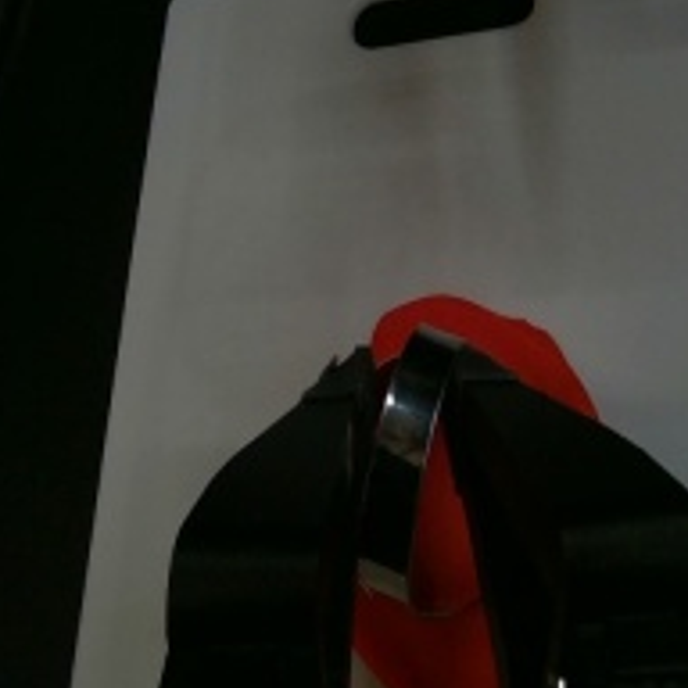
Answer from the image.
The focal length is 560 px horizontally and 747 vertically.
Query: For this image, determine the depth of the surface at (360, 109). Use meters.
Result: 0.249 meters.
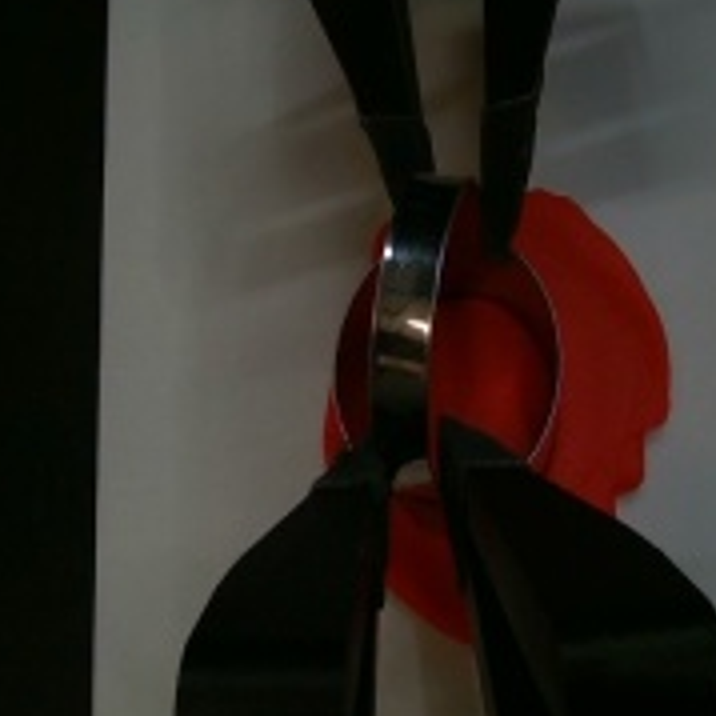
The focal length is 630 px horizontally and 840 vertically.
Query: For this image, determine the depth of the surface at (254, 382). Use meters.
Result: 0.213 meters.
